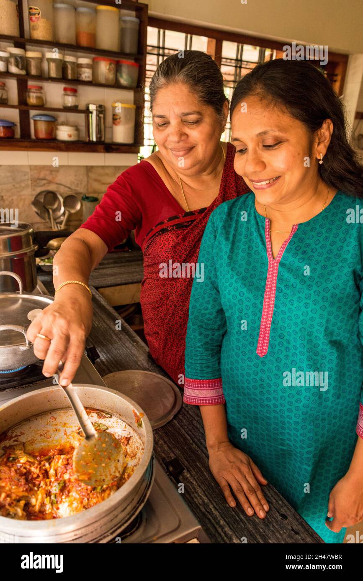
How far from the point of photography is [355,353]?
0.92 m

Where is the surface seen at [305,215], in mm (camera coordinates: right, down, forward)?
(295, -180, 934)

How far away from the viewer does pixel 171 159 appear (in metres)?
1.23

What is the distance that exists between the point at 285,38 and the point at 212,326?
308 cm

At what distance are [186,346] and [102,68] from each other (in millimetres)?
2202

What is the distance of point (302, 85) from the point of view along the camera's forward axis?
2.76 ft

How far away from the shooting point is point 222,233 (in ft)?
3.38

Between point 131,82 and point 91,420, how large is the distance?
249 cm

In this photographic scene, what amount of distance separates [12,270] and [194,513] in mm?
961

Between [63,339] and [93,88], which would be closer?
[63,339]

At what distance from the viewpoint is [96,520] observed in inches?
21.0

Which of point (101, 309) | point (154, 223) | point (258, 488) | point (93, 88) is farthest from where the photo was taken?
point (93, 88)

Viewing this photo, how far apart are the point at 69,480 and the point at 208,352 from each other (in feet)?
1.68

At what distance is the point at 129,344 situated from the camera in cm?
143

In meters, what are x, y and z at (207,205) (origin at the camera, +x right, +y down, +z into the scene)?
(0.09, -0.29, 1.35)

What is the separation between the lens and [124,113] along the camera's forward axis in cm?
268

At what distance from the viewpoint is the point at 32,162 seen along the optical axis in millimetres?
2576

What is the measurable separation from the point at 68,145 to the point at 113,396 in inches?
87.9

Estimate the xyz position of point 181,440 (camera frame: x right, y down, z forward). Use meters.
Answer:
(0.00, 0.38, 0.98)

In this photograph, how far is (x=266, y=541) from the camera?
2.42 ft
